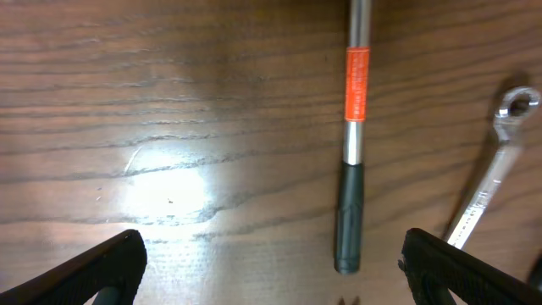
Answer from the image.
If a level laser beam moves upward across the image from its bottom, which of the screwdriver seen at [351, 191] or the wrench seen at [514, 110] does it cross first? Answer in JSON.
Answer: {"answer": "the screwdriver"}
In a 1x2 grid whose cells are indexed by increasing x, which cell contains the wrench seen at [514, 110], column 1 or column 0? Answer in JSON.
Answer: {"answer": "column 1"}
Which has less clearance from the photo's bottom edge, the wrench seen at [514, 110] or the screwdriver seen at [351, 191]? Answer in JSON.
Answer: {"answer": "the screwdriver"}
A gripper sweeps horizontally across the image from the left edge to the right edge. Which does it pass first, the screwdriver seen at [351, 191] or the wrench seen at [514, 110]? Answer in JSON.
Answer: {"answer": "the screwdriver"}
